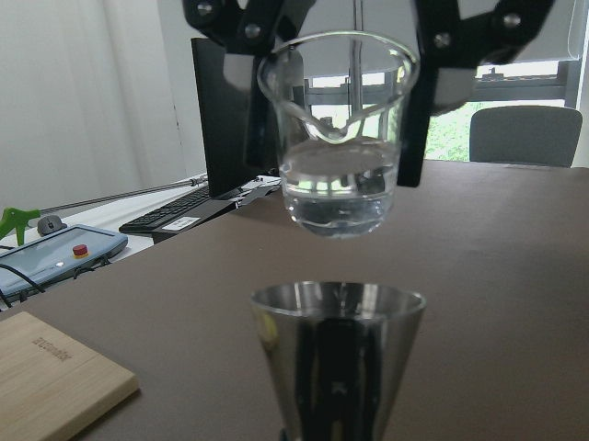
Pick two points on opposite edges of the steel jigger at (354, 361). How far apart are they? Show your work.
Real size ~ 3.8 cm
Edges: (267, 361), (408, 361)
Size in pixels = 408 - 267 = 141 px
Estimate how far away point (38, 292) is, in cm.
84.9
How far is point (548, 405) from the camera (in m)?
0.35
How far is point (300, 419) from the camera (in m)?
0.11
